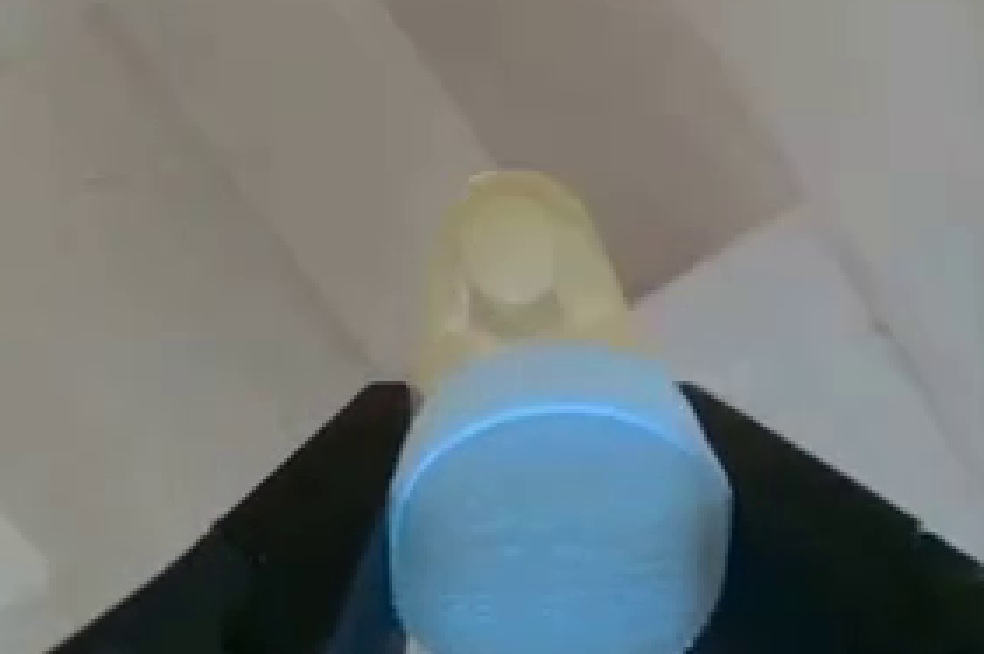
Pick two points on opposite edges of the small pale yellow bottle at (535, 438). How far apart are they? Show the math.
True span: about 2.2 cm
Edges: (418, 419), (718, 469)
Span in the image = sqrt((718 - 418)^2 + (469 - 419)^2) = 304 px
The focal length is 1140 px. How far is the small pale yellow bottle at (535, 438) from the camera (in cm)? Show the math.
Depth = focal length * true span / span in the image = 1140 * 2.2 / 304 = 8.2 cm
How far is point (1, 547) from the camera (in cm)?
26.4
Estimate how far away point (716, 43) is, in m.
0.22
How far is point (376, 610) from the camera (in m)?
0.08
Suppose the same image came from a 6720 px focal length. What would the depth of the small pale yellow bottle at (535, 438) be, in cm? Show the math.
Depth = focal length * true span / span in the image = 6720 * 2.2 / 304 = 48.6 cm
